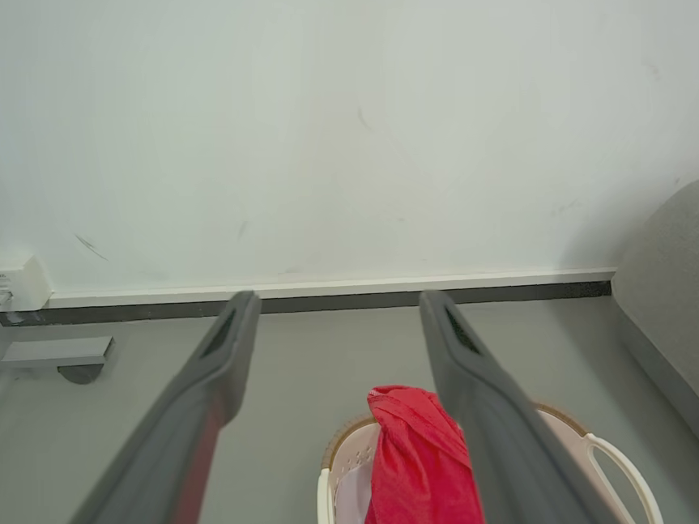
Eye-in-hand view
(1) please estimate depth for the spot at pixel (189, 58)
Tell me briefly.
Solution: About 515 millimeters.
(2) Please estimate how far the spot at pixel (462, 245) lies from the spot at pixel (190, 475). Answer in a sentence.
Solution: That's roughly 719 millimeters.
(3) Please tell me the depth of the spot at pixel (651, 263) as seen from the camera. Tell me briefly.
Solution: 591 millimeters from the camera.
